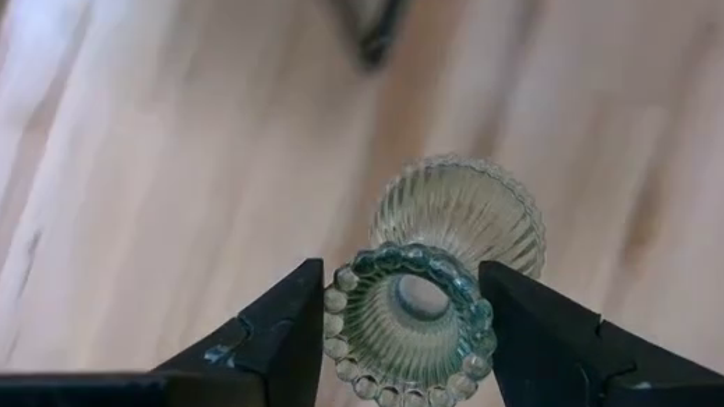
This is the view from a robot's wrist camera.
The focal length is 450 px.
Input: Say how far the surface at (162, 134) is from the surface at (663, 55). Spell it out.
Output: thirteen inches
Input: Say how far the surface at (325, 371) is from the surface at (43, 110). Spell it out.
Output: eleven inches
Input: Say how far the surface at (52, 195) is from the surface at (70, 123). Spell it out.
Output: two inches
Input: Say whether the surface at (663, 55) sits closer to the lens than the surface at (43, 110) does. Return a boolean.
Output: true
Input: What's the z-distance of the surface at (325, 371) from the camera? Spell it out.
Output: twelve inches
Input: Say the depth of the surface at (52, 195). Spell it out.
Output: thirteen inches
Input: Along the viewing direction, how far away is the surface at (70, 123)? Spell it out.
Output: thirteen inches
